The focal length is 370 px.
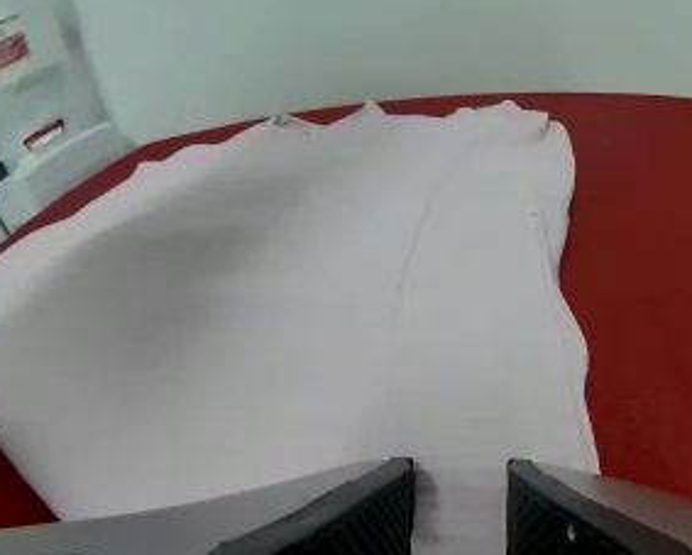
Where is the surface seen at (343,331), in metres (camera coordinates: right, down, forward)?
(-0.001, 0.023, 0.162)

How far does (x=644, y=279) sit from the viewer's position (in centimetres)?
14.0

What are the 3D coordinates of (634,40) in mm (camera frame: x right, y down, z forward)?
(377, -346, 358)

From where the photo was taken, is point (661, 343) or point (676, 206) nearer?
point (661, 343)

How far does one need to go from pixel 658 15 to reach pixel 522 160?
40.6cm

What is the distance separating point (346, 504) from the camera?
0.081m

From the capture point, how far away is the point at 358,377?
0.147 m

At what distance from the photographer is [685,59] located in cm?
33.1

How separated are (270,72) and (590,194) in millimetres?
628

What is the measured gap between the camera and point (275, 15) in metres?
0.583

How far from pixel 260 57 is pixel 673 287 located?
2.392 ft

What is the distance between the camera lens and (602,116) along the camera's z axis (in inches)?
13.12

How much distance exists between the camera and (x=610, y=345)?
0.121 m

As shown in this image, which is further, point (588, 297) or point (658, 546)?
point (588, 297)

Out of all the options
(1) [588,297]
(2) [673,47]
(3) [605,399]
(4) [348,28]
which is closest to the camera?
(3) [605,399]

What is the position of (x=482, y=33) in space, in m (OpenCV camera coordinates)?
(0.181, -0.366, 0.462)

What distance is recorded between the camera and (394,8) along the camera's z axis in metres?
0.497

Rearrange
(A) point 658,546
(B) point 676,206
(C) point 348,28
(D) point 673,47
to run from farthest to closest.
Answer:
(C) point 348,28 → (D) point 673,47 → (B) point 676,206 → (A) point 658,546

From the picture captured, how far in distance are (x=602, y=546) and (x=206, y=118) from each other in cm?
89.9

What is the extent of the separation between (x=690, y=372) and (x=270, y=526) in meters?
0.149

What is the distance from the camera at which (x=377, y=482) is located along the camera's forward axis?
9.5 centimetres

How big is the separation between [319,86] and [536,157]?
49.9cm

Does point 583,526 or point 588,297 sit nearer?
point 583,526
